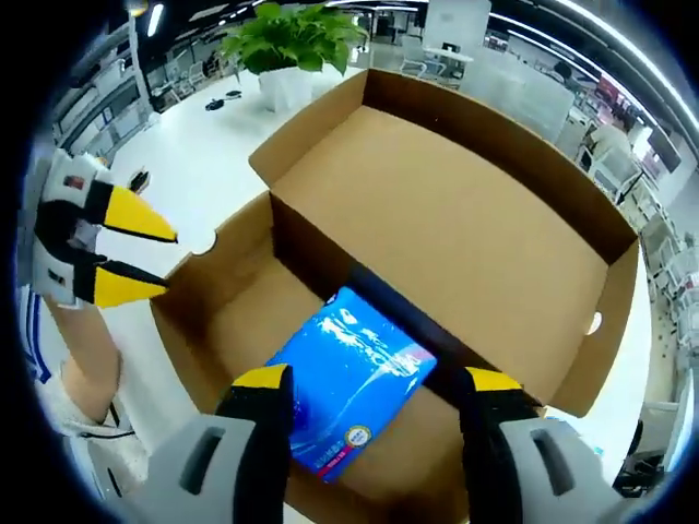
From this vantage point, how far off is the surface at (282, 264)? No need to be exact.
I'd estimate 10 in.
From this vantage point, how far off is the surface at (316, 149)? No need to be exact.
I'd estimate 7 in.
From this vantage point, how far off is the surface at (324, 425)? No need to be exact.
I'd estimate 5 in.
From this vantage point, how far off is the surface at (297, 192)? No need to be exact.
I'd estimate 7 in.
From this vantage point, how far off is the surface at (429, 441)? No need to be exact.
I'd estimate 6 in.
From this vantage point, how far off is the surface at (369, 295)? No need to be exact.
I'd estimate 7 in.
